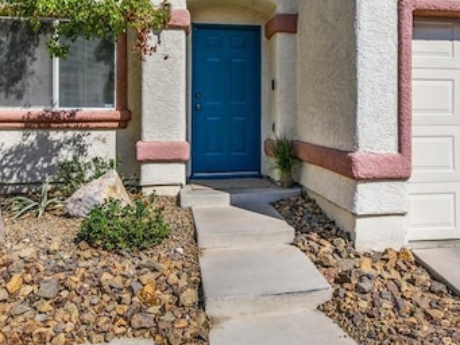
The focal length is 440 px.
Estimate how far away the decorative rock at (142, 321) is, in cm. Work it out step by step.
Edge pixels: (130, 321), (155, 318)
Actual span ≈ 19.8 cm
Span in pixels = √((155 - 130)² + (321 - 318)²) = 25 px
Depth = focal length × actual span / span in pixels = 440 × 19.8 / 25 = 348.5 cm
